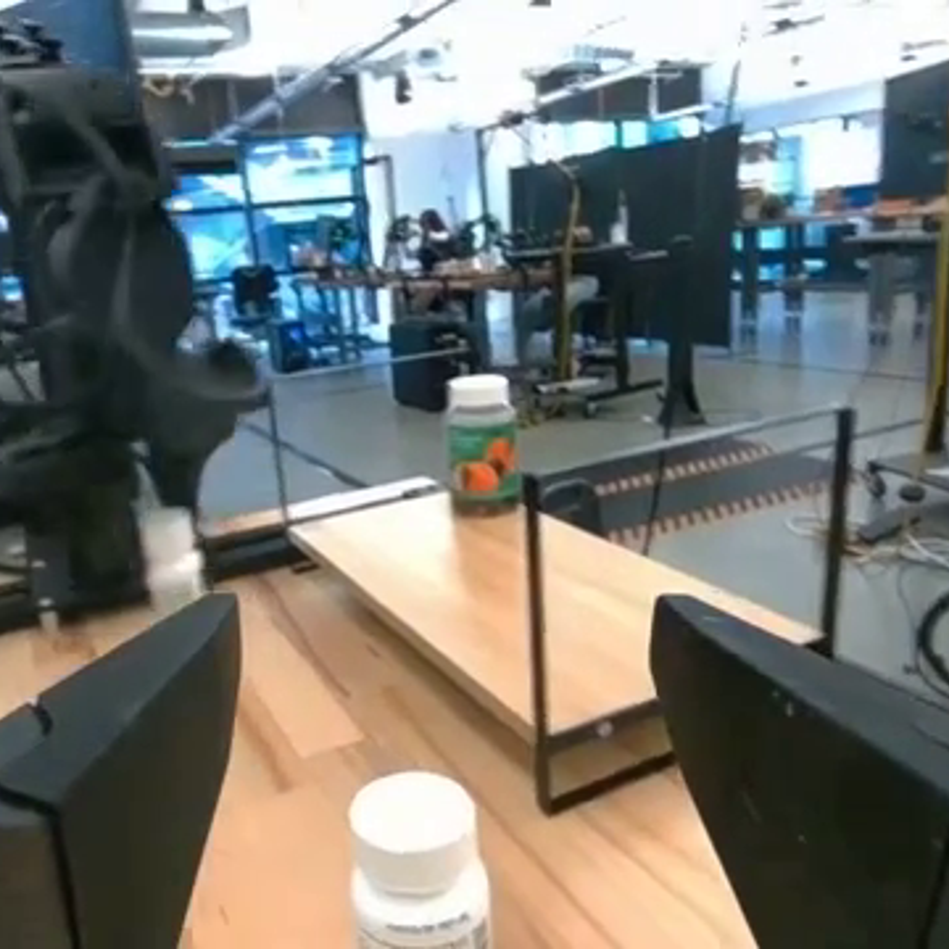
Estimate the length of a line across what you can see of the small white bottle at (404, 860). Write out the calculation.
True size ≈ 4.3 cm
Edge pixels: (357, 860), (481, 860)
Size in the image = 481 - 357 = 124 px
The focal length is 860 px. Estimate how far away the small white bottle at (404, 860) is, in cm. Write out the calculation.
Depth = focal length · true size / size in the image = 860 · 4.3 / 124 = 29.8 cm
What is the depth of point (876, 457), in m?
3.06
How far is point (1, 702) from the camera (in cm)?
59.8
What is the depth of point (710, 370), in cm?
454.7
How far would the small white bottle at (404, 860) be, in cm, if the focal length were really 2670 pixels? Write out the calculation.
Depth = focal length · true size / size in the image = 2670 · 4.3 / 124 = 92.6 cm
